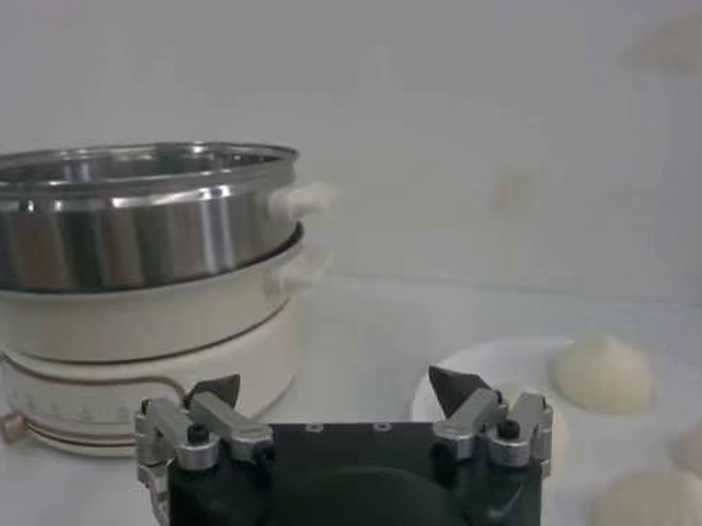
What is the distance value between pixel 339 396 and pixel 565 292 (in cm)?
41.6

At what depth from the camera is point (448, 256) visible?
725 millimetres

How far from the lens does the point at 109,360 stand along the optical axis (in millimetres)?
325

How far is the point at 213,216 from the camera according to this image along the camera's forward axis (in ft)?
1.063

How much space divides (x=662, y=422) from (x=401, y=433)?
37.5 centimetres

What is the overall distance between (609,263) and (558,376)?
27.9cm

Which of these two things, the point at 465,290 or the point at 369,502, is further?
the point at 465,290

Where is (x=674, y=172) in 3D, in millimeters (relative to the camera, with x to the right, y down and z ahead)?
(406, -114, 625)

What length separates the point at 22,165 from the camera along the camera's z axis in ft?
1.424

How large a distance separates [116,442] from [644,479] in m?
0.378

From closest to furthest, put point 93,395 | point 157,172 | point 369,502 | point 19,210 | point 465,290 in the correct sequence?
point 369,502
point 19,210
point 93,395
point 157,172
point 465,290

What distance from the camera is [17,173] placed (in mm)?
422

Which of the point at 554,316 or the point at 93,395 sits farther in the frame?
the point at 554,316

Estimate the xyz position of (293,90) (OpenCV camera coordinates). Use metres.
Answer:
(-0.086, -0.256, 0.700)

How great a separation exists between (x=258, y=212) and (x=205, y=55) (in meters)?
0.479

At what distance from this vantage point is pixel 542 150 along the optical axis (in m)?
0.650

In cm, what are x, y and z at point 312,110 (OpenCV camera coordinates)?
(-5.9, -22.6, 70.2)

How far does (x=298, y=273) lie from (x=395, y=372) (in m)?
0.180

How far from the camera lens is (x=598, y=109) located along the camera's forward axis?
62.0cm

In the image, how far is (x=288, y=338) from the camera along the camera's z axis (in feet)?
1.424

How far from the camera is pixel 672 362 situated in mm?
522

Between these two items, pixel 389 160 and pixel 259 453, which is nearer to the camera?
pixel 259 453

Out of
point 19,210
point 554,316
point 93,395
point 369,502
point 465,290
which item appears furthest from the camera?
point 465,290
